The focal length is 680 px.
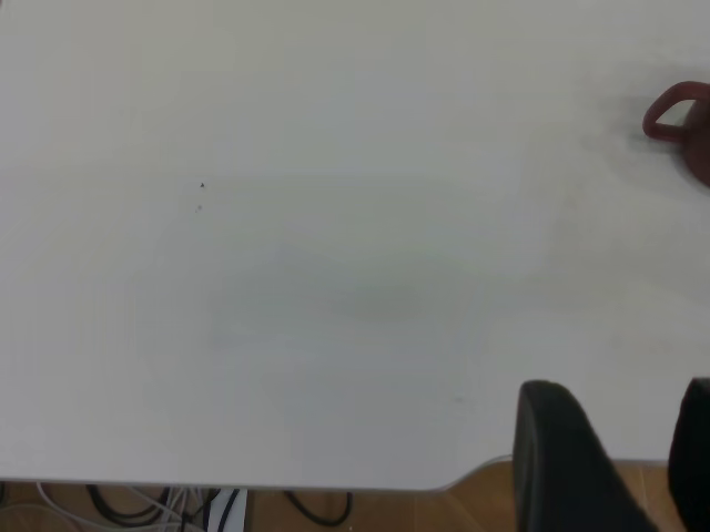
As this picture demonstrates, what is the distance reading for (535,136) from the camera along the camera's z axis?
1.942ft

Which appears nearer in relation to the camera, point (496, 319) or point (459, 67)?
point (496, 319)

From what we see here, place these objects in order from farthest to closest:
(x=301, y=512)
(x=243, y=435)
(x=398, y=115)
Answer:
(x=301, y=512)
(x=398, y=115)
(x=243, y=435)

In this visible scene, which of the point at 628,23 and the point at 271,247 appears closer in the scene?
the point at 271,247

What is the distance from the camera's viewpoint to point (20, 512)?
1335mm

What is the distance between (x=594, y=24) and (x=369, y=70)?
8.60 inches

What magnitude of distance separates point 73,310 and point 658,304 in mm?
445

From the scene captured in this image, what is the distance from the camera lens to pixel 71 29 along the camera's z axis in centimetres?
65.7

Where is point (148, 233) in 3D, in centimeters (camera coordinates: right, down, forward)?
(-17.4, -3.3, 55.4)

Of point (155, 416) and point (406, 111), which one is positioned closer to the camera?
point (155, 416)

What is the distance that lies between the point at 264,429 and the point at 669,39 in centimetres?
51.1

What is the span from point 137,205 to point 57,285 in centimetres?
8.9

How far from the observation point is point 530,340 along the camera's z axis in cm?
50.7

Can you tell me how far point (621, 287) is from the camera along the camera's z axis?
0.53 m

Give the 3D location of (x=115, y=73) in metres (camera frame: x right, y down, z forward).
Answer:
(-0.227, -0.185, 0.631)

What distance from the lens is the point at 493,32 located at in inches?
25.46

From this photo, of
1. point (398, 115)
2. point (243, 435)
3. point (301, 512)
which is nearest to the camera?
point (243, 435)

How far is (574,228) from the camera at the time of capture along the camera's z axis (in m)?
0.55

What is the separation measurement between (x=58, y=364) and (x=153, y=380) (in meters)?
0.07

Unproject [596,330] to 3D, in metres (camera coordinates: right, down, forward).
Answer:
(0.174, 0.042, 0.510)

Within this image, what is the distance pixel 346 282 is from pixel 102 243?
200 mm

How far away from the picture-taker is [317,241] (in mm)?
549

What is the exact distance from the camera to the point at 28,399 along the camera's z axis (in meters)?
0.49
